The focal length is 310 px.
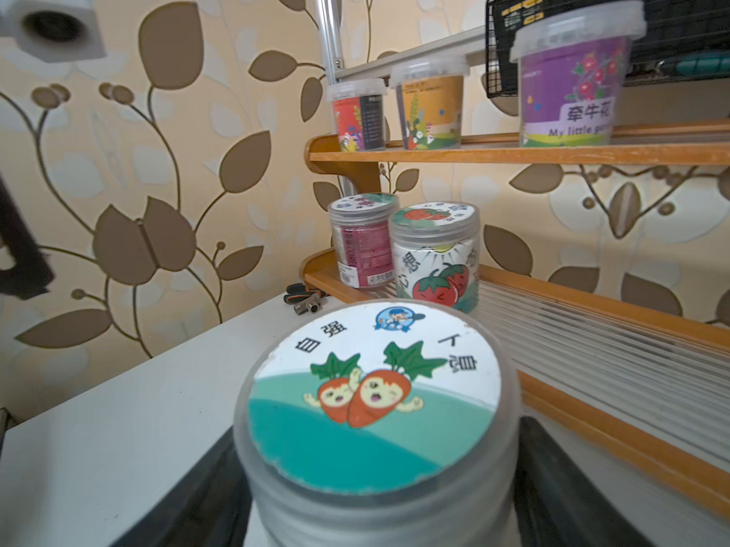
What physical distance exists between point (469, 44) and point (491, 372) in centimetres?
51.8

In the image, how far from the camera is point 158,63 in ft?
1.746

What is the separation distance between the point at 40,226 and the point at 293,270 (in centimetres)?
45.5

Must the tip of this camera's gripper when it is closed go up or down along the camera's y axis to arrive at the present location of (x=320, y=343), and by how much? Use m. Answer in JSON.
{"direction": "up", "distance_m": 0.026}

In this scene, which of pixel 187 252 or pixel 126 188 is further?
pixel 187 252

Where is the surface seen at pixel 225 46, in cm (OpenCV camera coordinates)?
(-26.9, -40.9, 59.3)

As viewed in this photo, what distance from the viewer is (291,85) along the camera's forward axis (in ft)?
2.276

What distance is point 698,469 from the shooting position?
0.144 metres

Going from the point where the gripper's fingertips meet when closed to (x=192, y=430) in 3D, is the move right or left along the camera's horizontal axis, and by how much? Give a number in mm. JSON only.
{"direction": "left", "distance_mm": 235}

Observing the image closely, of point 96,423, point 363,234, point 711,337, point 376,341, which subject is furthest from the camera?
point 96,423

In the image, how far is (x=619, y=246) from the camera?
42.9 centimetres

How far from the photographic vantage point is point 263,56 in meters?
0.641

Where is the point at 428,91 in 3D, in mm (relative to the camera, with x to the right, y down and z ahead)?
(53, -139, 246)

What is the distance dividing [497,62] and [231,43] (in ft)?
1.734

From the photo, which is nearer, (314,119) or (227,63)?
(227,63)

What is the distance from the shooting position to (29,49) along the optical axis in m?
0.438

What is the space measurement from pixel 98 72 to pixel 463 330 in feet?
2.186

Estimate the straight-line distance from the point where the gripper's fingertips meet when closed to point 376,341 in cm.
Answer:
2.9

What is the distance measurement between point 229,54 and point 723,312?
2.874 feet

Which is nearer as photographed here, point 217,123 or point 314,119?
point 217,123

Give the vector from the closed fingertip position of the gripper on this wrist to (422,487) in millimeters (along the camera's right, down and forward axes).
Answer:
(7, -8, -33)

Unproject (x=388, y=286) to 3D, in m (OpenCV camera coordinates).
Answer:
(0.029, 0.014, 0.356)

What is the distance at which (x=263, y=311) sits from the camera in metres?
0.676

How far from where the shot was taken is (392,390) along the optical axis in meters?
0.086

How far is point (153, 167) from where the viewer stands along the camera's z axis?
55.9 cm

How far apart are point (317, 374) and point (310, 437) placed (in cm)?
2.2

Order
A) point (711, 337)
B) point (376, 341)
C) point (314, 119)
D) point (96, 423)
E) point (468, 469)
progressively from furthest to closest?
point (314, 119) → point (96, 423) → point (711, 337) → point (376, 341) → point (468, 469)
